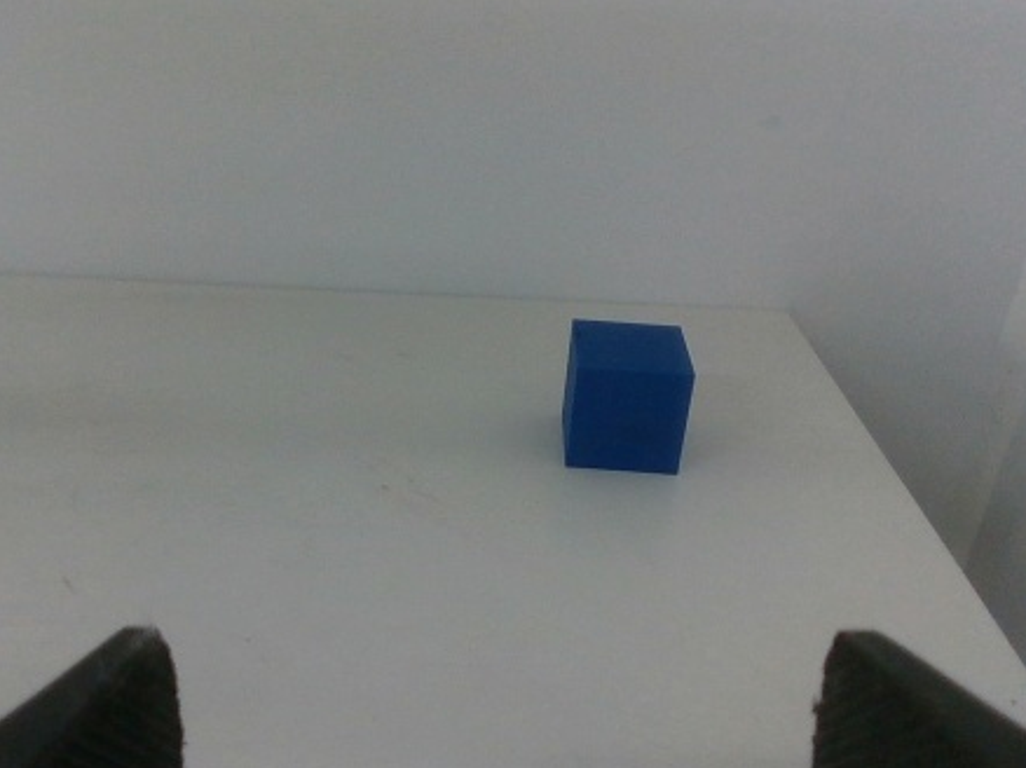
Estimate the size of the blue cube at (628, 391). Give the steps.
Actual size ≈ 6.8 cm
Opposite edges: (623, 468), (634, 323)
Size in the image = √((634 − 623)² + (468 − 323)²) = 145 px
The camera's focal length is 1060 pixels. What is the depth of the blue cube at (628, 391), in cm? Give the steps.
Distance from the camera = focal length × actual size ÷ size in the image = 1060 × 6.8 ÷ 145 = 49.7 cm
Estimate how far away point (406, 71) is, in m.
0.59
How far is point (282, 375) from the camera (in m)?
0.55
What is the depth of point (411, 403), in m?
0.52
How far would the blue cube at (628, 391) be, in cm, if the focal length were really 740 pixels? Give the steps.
Distance from the camera = focal length × actual size ÷ size in the image = 740 × 6.8 ÷ 145 = 34.7 cm
